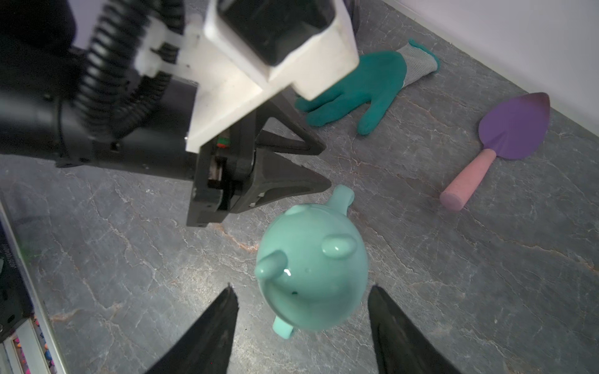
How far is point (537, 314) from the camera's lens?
0.775 feet

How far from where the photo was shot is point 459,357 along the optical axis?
0.764 feet

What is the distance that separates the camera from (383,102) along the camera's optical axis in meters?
0.305

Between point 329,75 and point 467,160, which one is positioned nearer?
point 329,75

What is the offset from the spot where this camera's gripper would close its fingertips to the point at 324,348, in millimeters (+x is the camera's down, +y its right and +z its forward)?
(132, 27, 152)

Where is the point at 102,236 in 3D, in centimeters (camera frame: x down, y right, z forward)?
(7.6, -29.5, 31.1)

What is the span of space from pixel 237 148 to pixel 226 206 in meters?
0.033

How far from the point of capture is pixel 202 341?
6.8 centimetres

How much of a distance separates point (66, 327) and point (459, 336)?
0.496 metres

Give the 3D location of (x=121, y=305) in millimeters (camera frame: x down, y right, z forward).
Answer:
(156, -242, 282)

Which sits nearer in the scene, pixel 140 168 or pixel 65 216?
pixel 140 168

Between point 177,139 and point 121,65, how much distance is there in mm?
51

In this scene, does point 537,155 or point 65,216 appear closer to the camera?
point 537,155

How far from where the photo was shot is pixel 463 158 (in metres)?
0.292

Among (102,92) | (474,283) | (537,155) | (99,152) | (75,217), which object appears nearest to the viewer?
(102,92)

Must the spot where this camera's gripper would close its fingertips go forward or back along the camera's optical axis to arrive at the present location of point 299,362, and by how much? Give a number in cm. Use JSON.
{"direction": "forward", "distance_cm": 15.1}

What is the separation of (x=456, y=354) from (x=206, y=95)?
336 mm

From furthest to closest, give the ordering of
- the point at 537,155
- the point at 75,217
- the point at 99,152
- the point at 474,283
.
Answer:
the point at 75,217
the point at 537,155
the point at 474,283
the point at 99,152

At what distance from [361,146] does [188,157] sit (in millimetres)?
251

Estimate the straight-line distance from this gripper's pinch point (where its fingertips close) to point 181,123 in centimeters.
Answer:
10.2

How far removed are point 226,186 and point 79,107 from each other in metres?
0.067

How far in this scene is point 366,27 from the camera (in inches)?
14.60

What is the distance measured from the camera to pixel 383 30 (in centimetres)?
36.6

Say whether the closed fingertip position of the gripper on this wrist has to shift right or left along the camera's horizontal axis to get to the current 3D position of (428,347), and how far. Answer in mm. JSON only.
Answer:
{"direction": "right", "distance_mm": 39}

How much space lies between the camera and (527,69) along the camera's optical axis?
11.94 inches

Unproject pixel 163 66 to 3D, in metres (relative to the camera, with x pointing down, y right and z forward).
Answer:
(-0.041, -0.053, 0.080)

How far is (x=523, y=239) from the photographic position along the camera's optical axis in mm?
257
